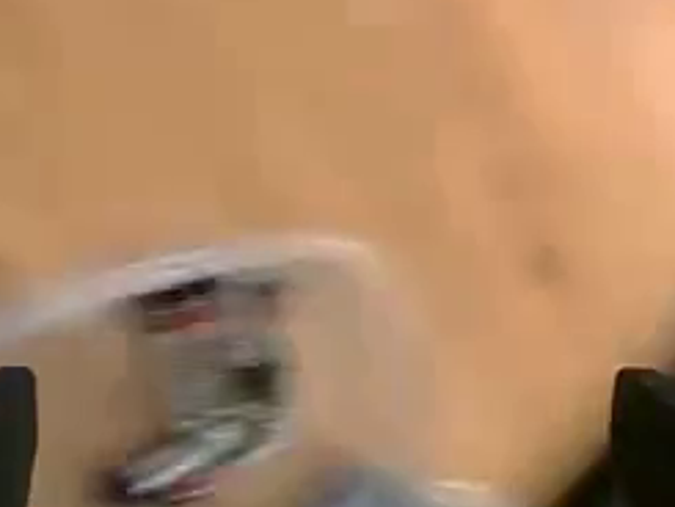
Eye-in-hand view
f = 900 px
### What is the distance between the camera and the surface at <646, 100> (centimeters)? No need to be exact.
33

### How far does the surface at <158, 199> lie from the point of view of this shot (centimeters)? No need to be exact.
24

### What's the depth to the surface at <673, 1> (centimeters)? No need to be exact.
33

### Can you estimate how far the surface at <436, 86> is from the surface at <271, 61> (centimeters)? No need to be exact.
6

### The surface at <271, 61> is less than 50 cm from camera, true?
yes

